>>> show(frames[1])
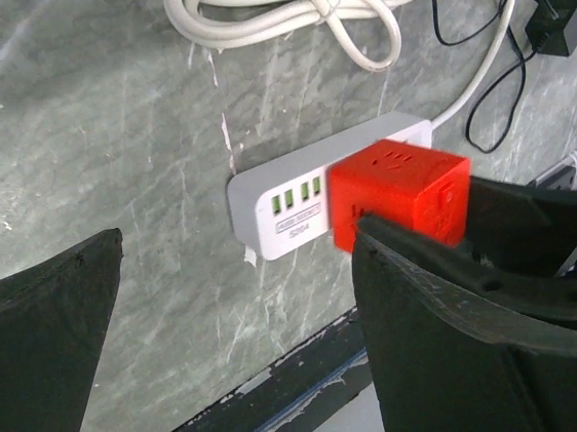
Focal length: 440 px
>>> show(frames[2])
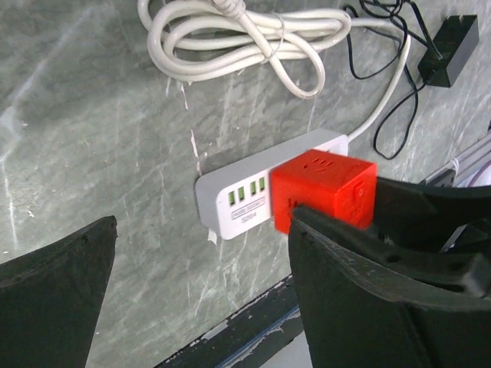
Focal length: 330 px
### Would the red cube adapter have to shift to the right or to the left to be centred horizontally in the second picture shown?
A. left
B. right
A

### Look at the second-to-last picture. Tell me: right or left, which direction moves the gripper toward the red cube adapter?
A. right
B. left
A

